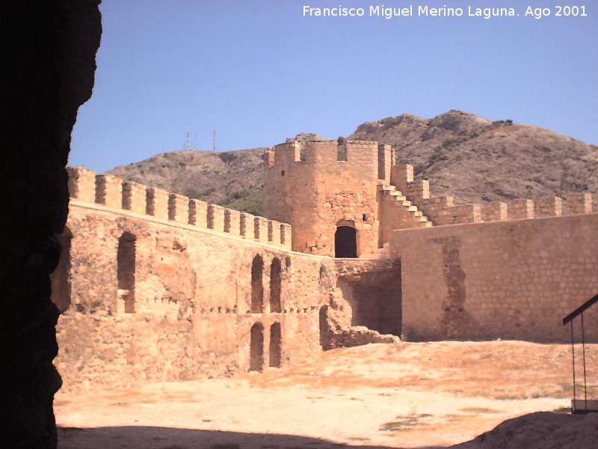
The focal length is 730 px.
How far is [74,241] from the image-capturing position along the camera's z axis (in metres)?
13.8

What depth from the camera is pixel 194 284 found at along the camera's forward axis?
17469 millimetres

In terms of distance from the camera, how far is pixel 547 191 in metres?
47.3

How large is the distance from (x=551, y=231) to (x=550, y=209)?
1557mm

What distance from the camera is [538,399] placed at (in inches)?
540

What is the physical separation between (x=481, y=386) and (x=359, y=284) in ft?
27.9

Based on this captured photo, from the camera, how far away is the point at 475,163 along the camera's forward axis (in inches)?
1961

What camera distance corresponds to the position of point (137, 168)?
72.2 meters

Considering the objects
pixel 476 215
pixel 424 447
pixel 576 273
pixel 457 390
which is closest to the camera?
pixel 424 447

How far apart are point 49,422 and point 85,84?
2763 mm

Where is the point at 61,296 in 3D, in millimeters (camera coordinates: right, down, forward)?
(-4477, 1361, 13828)

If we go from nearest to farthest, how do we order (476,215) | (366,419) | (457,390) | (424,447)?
1. (424,447)
2. (366,419)
3. (457,390)
4. (476,215)

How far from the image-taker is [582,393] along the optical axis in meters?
13.9

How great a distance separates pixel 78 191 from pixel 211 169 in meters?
57.5

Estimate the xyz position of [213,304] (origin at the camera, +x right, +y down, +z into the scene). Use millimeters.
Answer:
(-2125, 1995, 18203)

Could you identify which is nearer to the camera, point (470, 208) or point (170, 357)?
point (170, 357)

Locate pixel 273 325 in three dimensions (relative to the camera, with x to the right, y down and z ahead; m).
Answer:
(-0.72, 2.90, 21.11)

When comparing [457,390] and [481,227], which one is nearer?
[457,390]

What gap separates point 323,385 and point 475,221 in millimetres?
8462

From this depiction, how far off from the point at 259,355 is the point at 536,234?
26.7 feet

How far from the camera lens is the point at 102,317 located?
14367 millimetres

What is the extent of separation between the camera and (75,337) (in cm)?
1372

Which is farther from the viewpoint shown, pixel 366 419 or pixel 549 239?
pixel 549 239
